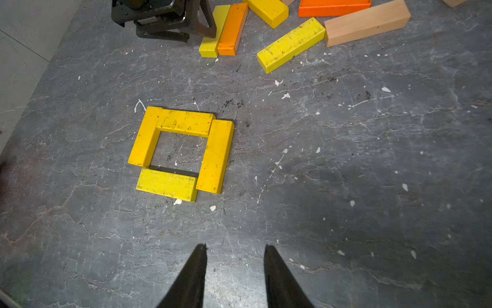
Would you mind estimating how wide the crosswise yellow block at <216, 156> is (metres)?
0.033

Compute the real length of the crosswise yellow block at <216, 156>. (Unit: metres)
0.088

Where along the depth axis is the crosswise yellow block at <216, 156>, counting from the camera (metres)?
0.219

